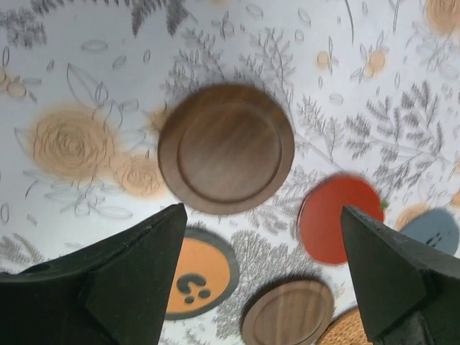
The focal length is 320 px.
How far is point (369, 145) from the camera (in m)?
0.244
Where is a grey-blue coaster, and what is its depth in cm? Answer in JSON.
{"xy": [431, 228], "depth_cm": 30.2}
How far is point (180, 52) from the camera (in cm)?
17.9
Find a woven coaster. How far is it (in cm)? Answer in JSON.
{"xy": [350, 330], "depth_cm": 31.6}
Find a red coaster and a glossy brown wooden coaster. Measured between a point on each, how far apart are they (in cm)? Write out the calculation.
Red coaster: at (343, 189), depth ≈ 24.9 cm
Glossy brown wooden coaster: at (227, 145), depth ≈ 20.4 cm
Gap in the image plane ≈ 9.2 cm
Depth gap = 24.9 − 20.4 = 4.5 cm
Straight-line distance = √(gap in the image plane² + depth gap²) = √(9.2² + 4.5²) = 10.2 cm
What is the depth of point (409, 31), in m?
0.219
